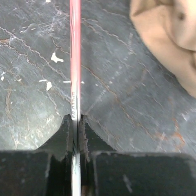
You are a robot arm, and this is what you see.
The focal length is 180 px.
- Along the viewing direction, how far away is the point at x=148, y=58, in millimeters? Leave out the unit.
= 156
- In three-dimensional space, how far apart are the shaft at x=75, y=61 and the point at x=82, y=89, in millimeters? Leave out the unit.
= 25
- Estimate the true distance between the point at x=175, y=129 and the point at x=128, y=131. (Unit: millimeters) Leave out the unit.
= 43
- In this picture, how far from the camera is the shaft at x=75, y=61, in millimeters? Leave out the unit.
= 148
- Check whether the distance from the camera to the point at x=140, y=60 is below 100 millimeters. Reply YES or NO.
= NO.
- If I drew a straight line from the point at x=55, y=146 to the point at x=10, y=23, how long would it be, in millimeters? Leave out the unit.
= 117
